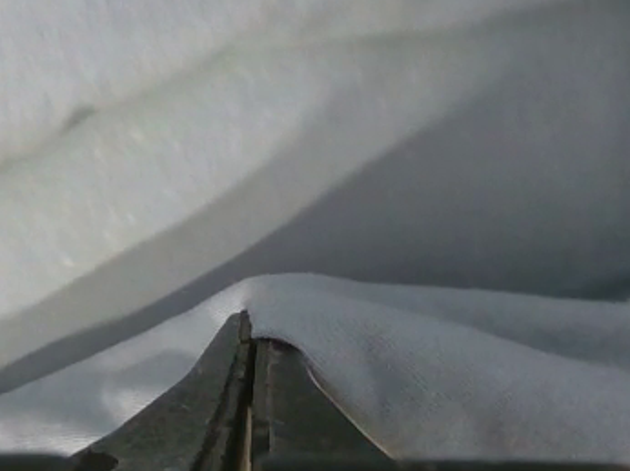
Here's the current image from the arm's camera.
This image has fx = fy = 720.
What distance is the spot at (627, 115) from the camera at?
approx. 16.9 cm
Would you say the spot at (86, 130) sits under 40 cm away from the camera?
yes
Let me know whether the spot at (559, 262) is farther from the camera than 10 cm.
yes
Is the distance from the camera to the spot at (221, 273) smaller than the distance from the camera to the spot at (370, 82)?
no
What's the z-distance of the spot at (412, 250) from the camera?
approx. 19.7 cm
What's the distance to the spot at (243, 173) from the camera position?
approx. 19.3 cm
